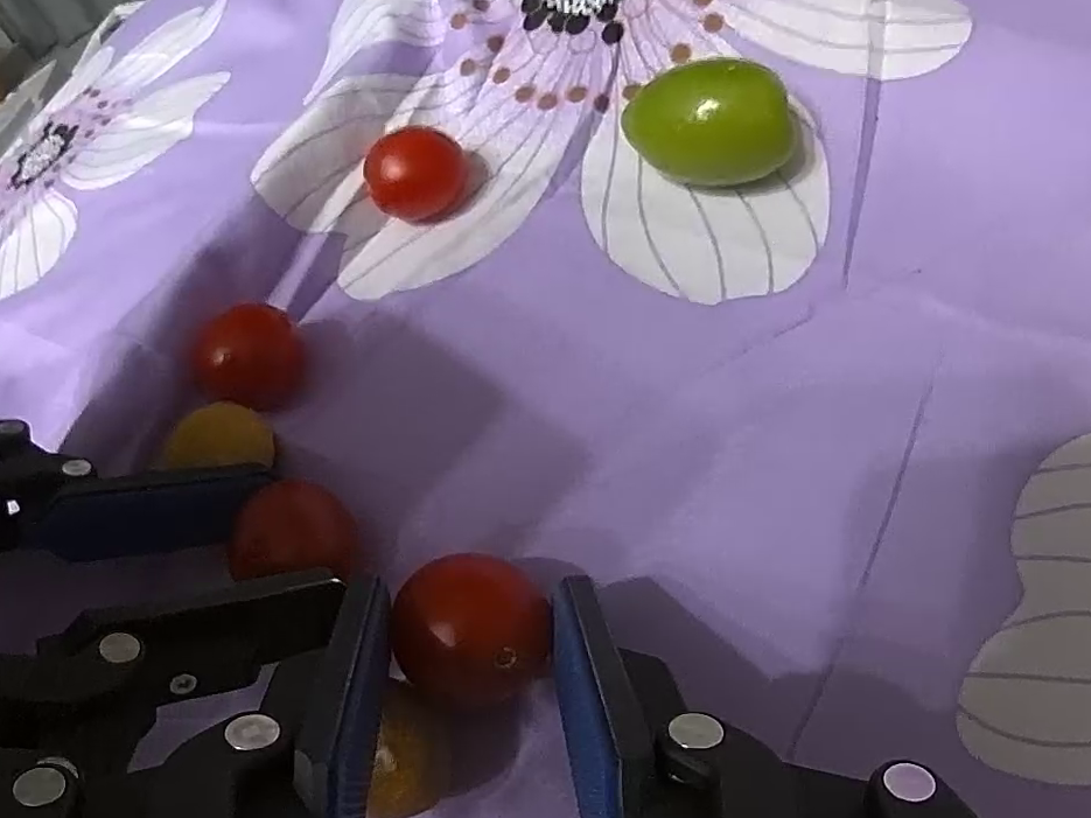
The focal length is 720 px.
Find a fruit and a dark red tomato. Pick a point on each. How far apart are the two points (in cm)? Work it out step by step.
Fruit: at (710, 119), depth ≈ 16.1 cm
Dark red tomato: at (470, 630), depth ≈ 11.3 cm
Difference across the image ≈ 12.3 cm
Depth difference = 16.1 − 11.3 = 4.8 cm
Straight-line distance = √(difference across the image² + depth difference²) = √(12.3² + 4.8²) = 13.2 cm
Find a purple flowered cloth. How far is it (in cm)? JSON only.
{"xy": [950, 440], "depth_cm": 12.5}
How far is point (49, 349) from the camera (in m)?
0.238
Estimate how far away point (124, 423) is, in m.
0.172
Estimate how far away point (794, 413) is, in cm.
14.2
